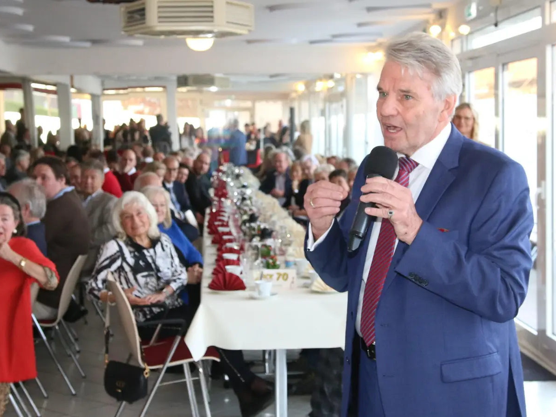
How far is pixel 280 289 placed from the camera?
4.16 meters

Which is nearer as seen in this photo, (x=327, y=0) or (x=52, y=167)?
(x=52, y=167)

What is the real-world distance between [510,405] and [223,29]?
13.1 ft

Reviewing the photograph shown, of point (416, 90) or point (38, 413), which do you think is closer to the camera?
point (416, 90)

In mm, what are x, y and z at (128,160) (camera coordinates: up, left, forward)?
(638, 1993, 10585)

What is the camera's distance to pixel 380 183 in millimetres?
1646

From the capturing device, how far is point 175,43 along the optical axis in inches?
562

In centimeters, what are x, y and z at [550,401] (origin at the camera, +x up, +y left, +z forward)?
(-125, -176, 524)

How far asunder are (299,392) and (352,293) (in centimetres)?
318

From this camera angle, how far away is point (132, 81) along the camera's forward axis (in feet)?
78.5

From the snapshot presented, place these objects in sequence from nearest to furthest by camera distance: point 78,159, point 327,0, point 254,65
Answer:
point 327,0 → point 78,159 → point 254,65

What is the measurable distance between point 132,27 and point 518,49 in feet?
11.6

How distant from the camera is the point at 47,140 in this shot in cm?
1692

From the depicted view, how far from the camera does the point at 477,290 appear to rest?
1.72m

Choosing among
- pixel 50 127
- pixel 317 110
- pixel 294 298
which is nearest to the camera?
pixel 294 298

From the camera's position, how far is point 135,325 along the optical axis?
404 cm

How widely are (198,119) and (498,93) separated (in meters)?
25.2

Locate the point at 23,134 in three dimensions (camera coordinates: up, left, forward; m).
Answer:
(1.45, 4.99, 15.55)

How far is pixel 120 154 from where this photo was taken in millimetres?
11452

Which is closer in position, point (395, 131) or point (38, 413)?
point (395, 131)

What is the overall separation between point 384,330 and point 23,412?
372 centimetres

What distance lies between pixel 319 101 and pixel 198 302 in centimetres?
2059

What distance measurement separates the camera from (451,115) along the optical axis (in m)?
1.97
